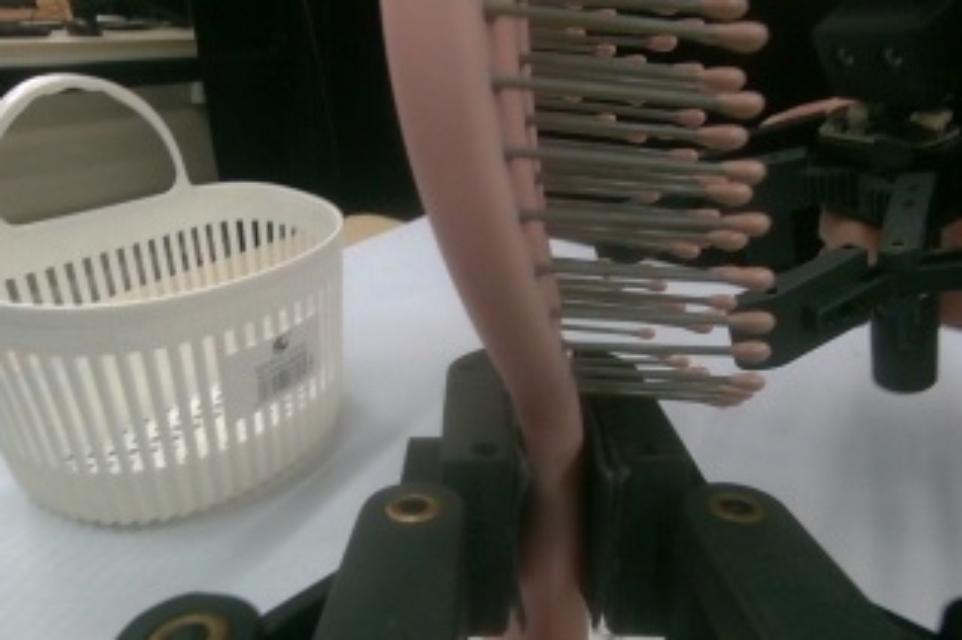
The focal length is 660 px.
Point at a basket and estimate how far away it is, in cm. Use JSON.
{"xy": [141, 313], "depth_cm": 21.4}
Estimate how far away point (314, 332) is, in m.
0.277
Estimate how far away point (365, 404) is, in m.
0.349
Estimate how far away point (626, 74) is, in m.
0.079
